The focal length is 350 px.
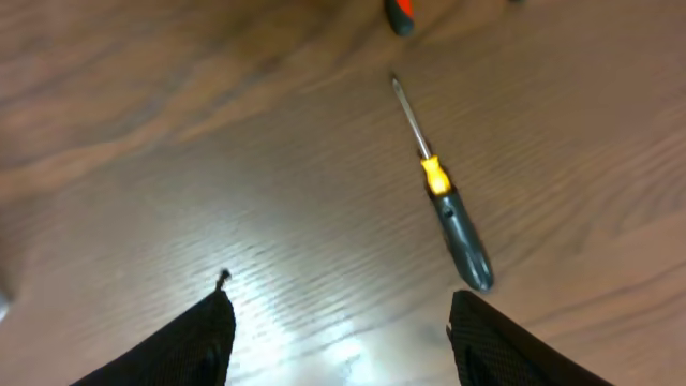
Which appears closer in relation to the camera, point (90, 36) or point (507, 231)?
point (90, 36)

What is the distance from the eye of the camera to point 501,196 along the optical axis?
23.3 centimetres

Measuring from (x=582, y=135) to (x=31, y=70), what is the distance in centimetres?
32.4

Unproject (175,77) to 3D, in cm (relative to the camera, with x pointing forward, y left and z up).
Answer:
(18.4, 8.7, 6.0)

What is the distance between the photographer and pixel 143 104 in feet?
0.604

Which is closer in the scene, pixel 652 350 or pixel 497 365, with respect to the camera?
pixel 497 365

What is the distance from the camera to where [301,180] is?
8.20 inches

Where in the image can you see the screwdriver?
(450, 219)

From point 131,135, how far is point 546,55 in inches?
9.80

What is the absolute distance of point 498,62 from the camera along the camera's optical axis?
0.211 m

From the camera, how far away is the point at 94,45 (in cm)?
17.4

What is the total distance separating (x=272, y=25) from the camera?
0.608ft

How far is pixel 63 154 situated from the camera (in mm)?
184

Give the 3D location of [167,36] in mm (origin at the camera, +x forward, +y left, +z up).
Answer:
(179, 89, 80)

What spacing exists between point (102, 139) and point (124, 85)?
3.2 cm

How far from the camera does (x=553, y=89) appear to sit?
221mm

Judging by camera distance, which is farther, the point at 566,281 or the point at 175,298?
the point at 566,281

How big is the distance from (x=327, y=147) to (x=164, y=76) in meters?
0.095
